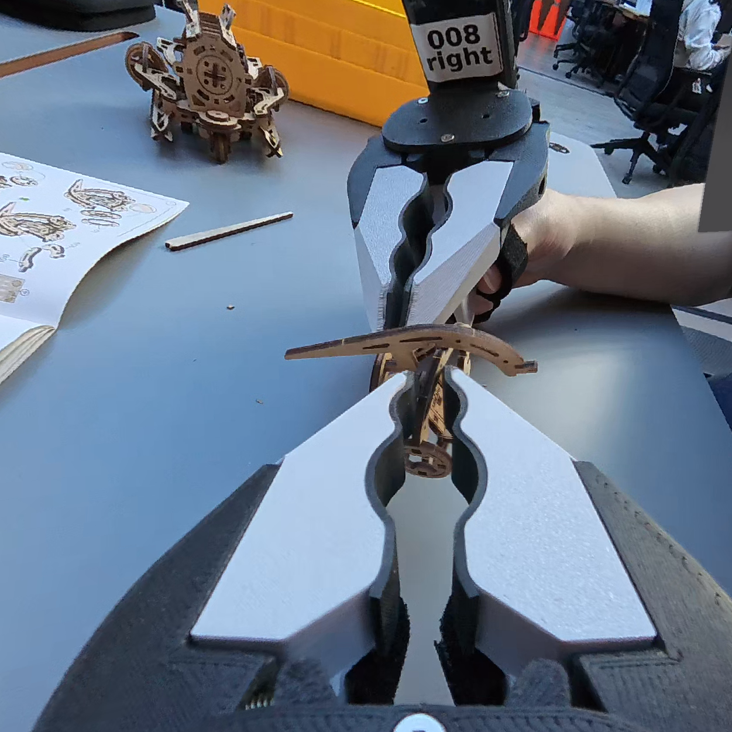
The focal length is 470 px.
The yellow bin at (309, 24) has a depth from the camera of 20.3 inches.
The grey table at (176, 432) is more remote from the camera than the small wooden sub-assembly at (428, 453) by 2.7 inches.
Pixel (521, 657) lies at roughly 2.4 inches from the camera.
